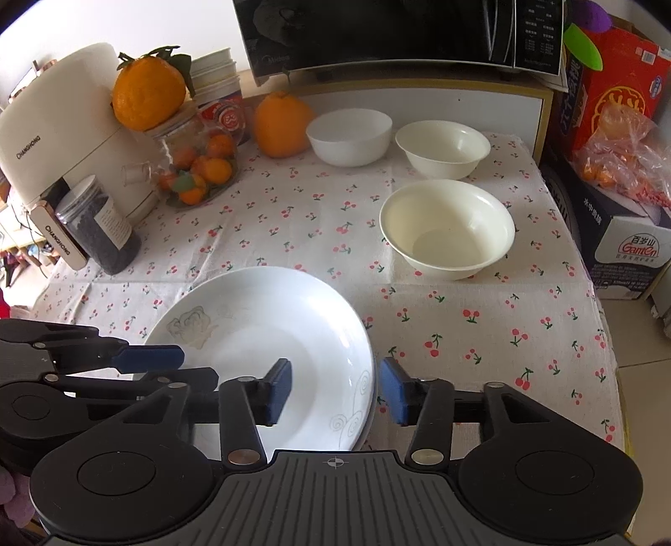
### I'd like the distance from the camera to the spot at 233,250.
I'd say 12.7in.

### Checking: how far is the cream bowl at 442,147 from my camera right now?
14.3in or so.

### Determine whether the spot at 169,429 is located at a distance greater than 4in from the camera. True or false?
False

### What's the distance from my viewpoint to the spot at 99,167?
Somewhere near 11.9in.

### How far from the camera would you say the spot at 435,202 is?
The depth is 11.2in.

### What's the distance to the spot at 294,51 from the camera position?
Depth: 13.1in.

